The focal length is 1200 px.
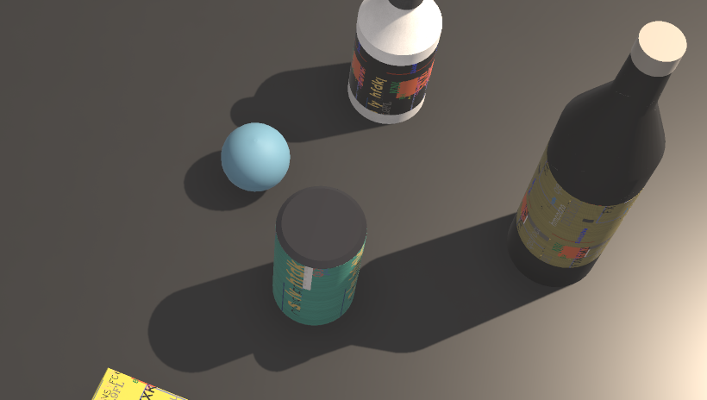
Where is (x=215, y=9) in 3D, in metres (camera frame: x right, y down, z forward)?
(-0.124, -0.172, 1.084)

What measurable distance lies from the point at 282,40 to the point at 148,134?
150mm

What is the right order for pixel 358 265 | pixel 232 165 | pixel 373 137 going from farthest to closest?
pixel 373 137, pixel 232 165, pixel 358 265

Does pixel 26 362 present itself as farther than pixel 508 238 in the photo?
No

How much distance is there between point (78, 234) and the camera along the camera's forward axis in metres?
0.974

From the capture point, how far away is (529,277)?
98.5cm

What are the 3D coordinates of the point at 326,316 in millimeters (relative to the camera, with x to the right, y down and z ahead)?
(-21, 91, 936)

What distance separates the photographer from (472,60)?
3.546 feet

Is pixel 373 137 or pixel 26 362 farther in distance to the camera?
pixel 373 137

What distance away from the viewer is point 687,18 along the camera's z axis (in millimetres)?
1121

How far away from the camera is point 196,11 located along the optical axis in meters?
1.081

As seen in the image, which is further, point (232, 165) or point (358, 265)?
point (232, 165)

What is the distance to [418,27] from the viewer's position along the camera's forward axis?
94.1cm

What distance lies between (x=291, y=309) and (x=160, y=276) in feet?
0.373

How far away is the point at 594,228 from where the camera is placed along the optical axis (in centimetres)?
88.7

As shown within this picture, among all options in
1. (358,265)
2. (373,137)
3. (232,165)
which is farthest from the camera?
(373,137)

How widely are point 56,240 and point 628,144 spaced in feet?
1.517

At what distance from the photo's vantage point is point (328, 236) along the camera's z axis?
0.856 meters

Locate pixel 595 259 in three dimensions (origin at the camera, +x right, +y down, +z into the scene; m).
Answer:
(0.194, 0.048, 0.961)

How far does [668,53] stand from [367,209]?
13.45 inches

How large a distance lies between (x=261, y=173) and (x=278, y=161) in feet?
0.055

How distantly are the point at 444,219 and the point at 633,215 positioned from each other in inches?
6.42

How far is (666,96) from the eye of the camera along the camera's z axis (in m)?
1.080
